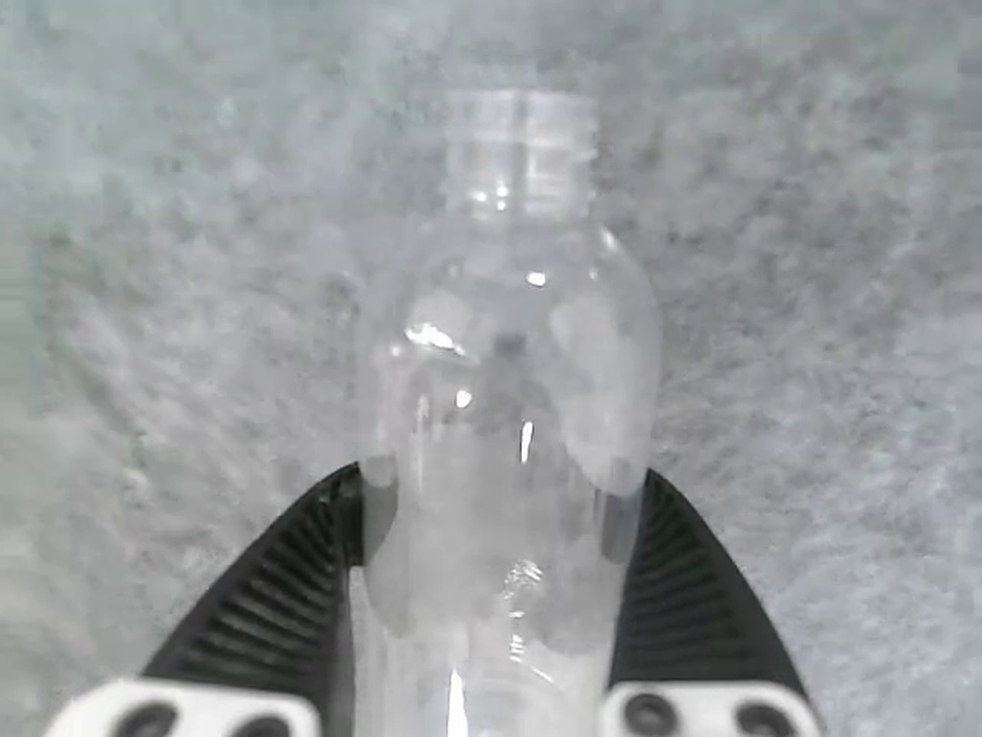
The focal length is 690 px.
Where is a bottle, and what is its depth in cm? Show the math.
Pixel: (510, 352)
Edges: (361, 413), (652, 413)
Size in pixels = 652 − 361 = 291 px
Physical size ≈ 5.6 cm
Depth = focal length × physical size ÷ size in pixels = 690 × 5.6 ÷ 291 = 13.3 cm
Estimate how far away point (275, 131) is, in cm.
11.7
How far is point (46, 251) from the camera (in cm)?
12.6
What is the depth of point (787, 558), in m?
0.153
